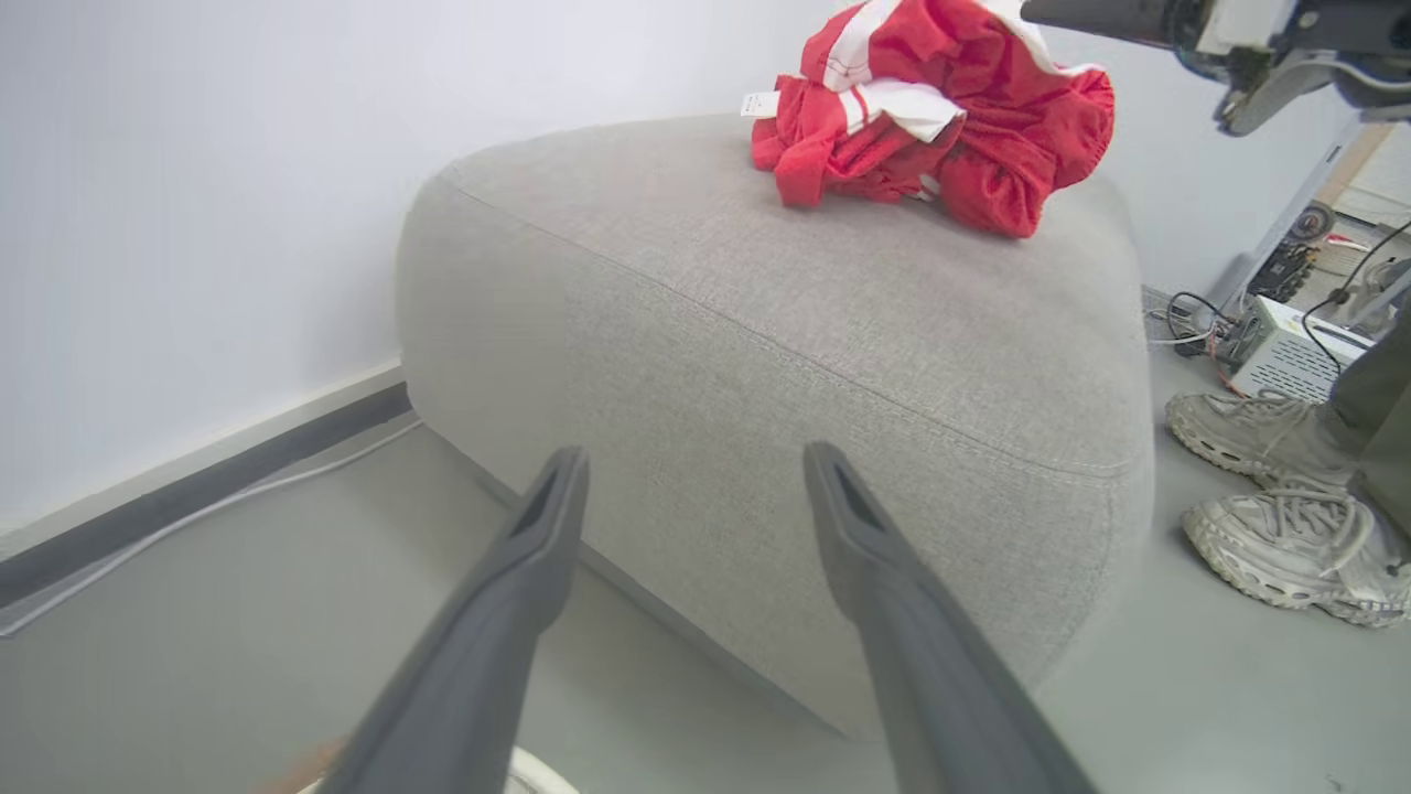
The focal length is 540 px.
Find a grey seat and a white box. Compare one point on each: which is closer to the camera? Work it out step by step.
Grey seat: pixel (828, 331), depth ≈ 28.2 cm
White box: pixel (1278, 349), depth ≈ 91.8 cm
Comparison: 28.2 < 91.8
Closer to the camera: grey seat
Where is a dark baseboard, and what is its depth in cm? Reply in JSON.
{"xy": [200, 485], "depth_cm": 48.5}
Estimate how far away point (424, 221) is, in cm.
38.4
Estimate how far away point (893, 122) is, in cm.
32.8
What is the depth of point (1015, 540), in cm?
24.2
